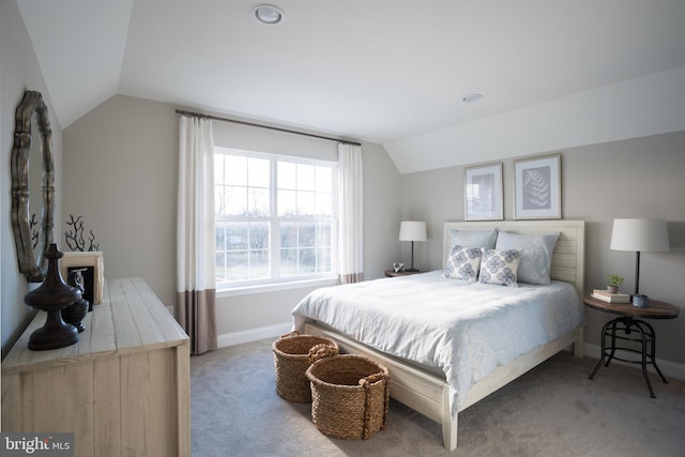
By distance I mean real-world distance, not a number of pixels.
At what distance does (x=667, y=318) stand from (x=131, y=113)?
4686 mm

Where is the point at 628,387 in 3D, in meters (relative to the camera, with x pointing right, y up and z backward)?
(2.27, -1.26, -2.68)

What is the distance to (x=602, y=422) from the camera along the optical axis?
2211 mm

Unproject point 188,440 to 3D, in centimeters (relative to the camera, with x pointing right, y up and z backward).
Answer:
(-56, -77, -123)

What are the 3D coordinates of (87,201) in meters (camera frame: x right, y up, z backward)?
(-2.19, 0.23, -2.90)

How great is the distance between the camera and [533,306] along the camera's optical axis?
104 inches

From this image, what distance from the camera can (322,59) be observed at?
7.86 feet

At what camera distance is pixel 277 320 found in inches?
157

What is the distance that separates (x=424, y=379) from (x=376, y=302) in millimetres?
693

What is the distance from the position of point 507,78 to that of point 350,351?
8.17 ft

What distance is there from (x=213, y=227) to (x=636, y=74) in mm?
3879

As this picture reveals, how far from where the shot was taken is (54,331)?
3.81ft

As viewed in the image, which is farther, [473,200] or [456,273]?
[473,200]

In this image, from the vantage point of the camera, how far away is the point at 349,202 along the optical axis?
446 centimetres

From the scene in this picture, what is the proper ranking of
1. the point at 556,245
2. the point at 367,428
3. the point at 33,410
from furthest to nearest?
the point at 556,245 > the point at 367,428 > the point at 33,410

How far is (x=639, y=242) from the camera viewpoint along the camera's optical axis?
270 cm

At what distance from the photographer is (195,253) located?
10.9 feet

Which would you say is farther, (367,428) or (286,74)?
(286,74)

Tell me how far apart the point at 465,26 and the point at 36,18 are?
208 centimetres

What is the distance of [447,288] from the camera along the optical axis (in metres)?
3.14

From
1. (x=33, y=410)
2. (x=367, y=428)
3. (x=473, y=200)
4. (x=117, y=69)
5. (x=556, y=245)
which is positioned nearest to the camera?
(x=33, y=410)

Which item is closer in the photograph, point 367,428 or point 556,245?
point 367,428

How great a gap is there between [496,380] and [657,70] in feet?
8.51
